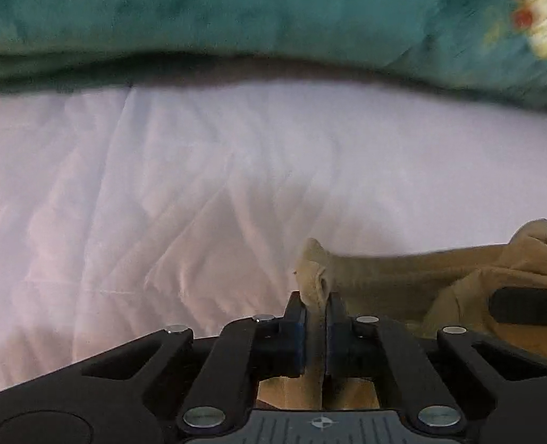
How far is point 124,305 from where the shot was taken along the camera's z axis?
232mm

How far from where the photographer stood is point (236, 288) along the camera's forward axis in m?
0.263

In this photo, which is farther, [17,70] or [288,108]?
[288,108]

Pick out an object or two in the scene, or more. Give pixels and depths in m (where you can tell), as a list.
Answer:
- olive-tan garment (414, 275)
- pale pink bedsheet (168, 201): 0.290 m

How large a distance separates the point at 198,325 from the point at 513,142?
20.93 inches

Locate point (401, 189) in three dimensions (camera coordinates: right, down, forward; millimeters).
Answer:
(124, -31, 373)

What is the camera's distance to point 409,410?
60 mm

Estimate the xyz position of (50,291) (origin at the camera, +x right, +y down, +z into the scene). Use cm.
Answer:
(-14.1, 4.5, 22.0)

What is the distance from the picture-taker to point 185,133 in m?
0.335

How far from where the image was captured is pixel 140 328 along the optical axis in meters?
0.226

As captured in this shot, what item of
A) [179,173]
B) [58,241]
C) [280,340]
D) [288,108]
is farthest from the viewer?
[288,108]

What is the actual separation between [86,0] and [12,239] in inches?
7.13

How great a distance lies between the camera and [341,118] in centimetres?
41.4

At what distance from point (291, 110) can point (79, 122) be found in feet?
0.687

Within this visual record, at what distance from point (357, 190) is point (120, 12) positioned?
0.838 ft

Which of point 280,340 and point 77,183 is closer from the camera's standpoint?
point 280,340

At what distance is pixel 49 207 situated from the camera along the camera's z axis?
0.254 meters

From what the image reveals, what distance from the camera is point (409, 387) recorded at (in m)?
0.067
